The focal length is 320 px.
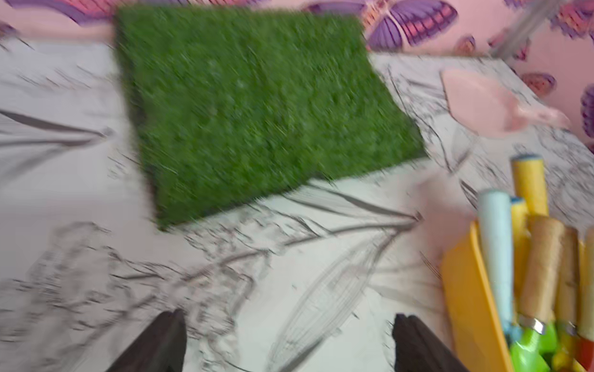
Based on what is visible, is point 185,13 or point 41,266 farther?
point 185,13

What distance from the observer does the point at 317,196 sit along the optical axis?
33.6 cm

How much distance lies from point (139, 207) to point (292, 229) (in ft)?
0.44

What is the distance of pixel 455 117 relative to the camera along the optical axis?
19.44 inches

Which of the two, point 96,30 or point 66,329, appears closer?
point 66,329

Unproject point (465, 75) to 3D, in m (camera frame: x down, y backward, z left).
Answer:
(-0.188, -0.566, -0.304)

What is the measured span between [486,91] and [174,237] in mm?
564

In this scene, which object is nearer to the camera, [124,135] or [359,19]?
[124,135]

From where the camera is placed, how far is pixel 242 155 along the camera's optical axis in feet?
0.98

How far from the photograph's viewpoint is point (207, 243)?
274mm

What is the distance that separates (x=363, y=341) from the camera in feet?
0.91

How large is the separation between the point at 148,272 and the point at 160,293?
0.02 m

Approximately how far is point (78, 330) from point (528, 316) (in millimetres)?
332

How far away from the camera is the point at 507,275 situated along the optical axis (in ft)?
0.89

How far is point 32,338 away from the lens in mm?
212

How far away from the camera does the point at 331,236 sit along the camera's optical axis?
0.32 metres

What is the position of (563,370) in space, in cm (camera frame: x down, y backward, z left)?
(13.2, -26.9, -20.7)
